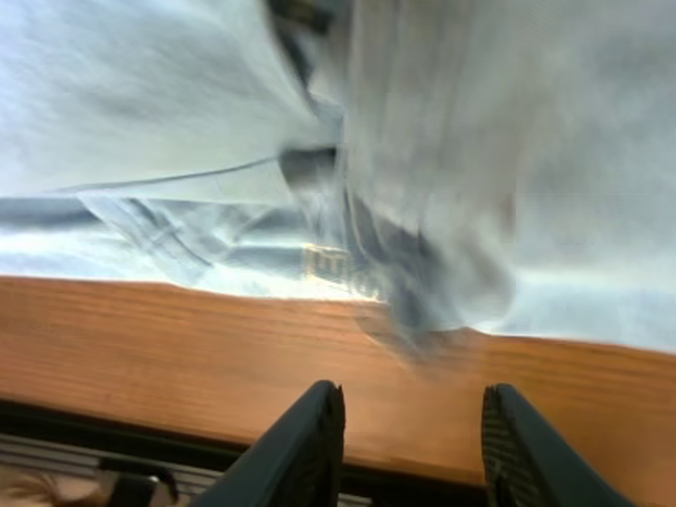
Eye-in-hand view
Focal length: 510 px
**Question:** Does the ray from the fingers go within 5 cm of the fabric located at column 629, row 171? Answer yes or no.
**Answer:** no

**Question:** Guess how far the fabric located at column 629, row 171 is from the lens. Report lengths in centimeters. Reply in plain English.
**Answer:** 14.3 cm, roughly.

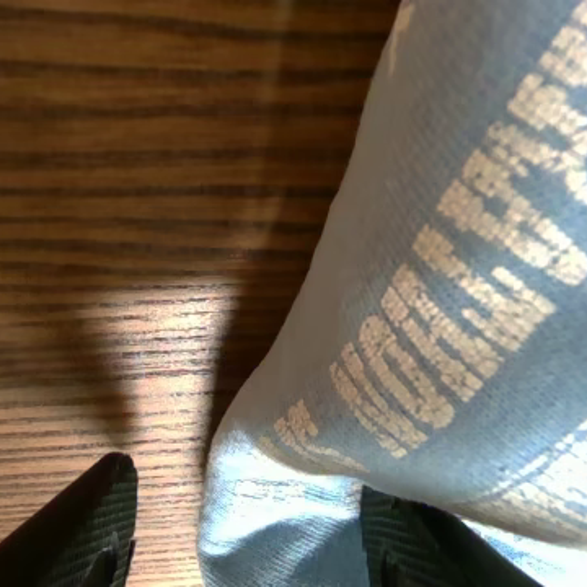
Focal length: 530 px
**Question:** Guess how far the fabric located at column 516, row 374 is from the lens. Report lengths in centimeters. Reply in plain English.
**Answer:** 7.6 cm, roughly.

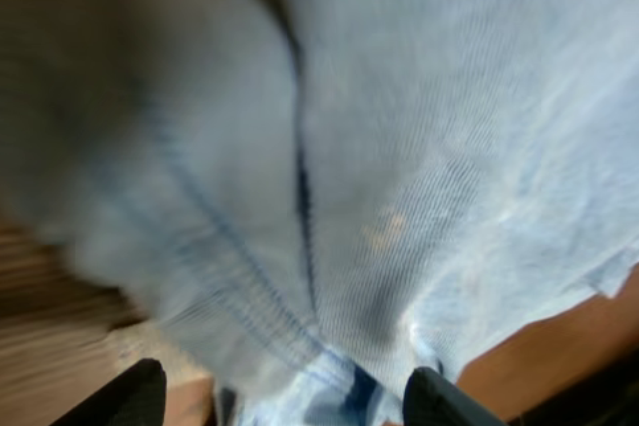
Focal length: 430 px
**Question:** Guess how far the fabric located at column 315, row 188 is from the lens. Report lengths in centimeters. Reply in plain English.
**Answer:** 7.8 cm, roughly.

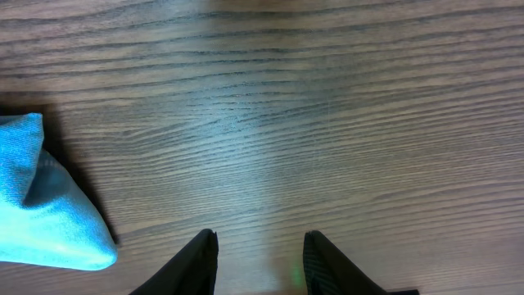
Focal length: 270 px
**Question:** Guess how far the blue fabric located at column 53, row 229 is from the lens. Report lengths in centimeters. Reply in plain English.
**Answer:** 17.8 cm, roughly.

